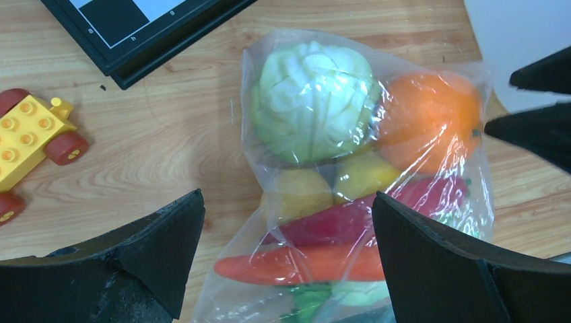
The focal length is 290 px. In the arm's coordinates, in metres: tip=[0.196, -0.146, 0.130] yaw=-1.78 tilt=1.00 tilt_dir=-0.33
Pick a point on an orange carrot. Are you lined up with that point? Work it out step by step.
Orange carrot: pixel (328, 269)
Spot straight below the gripper: (264, 195)
Error right in the image ≈ 0.036 m
Error up in the image ≈ -0.049 m
Image right, in the arm's axes = (cos(yaw), sin(yaw)) = (cos(-1.78), sin(-1.78)) = (-0.208, -0.978)
Image up, in the arm's axes = (-sin(yaw), cos(yaw)) = (0.978, -0.208)
Move = error right * image right + error up * image up = 0.036 * (-0.208, -0.978) + (-0.049) * (0.978, -0.208) = (-0.055, -0.025) m
Target = tip + move = (0.196, -0.146) + (-0.055, -0.025) = (0.141, -0.171) m
Length of the move = sqrt((-0.055)^2 + (-0.025)^2) = 0.060 m
Lined up (within 0.02 m)? 0.060 >= 0.02, so no
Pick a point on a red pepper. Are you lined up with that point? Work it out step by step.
Red pepper: pixel (431, 195)
Spot straight below the gripper: (264, 195)
Error right in the image ≈ 0.109 m
Error up in the image ≈ 0.002 m
Image right, in the arm's axes = (cos(yaw), sin(yaw)) = (cos(-1.78), sin(-1.78)) = (-0.208, -0.978)
Image up, in the arm's axes = (-sin(yaw), cos(yaw)) = (0.978, -0.208)
Move = error right * image right + error up * image up = 0.109 * (-0.208, -0.978) + 0.002 * (0.978, -0.208) = (-0.021, -0.107) m
Target = tip + move = (0.196, -0.146) + (-0.021, -0.107) = (0.175, -0.253) m
Length of the move = sqrt((-0.021)^2 + (-0.107)^2) = 0.109 m
Lined up (within 0.02 m)? 0.109 >= 0.02, so no
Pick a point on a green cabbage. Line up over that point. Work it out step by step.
Green cabbage: pixel (316, 91)
Spot straight below the gripper: (264, 195)
Error right in the image ≈ 0.023 m
Error up in the image ≈ 0.067 m
Image right, in the arm's axes = (cos(yaw), sin(yaw)) = (cos(-1.78), sin(-1.78)) = (-0.208, -0.978)
Image up, in the arm's axes = (-sin(yaw), cos(yaw)) = (0.978, -0.208)
Move = error right * image right + error up * image up = 0.023 * (-0.208, -0.978) + 0.067 * (0.978, -0.208) = (0.061, -0.036) m
Target = tip + move = (0.196, -0.146) + (0.061, -0.036) = (0.257, -0.182) m
Length of the move = sqrt(0.061^2 + (-0.036)^2) = 0.071 m
Lined up to begin with (within 0.02 m)? 0.071 >= 0.02, so no
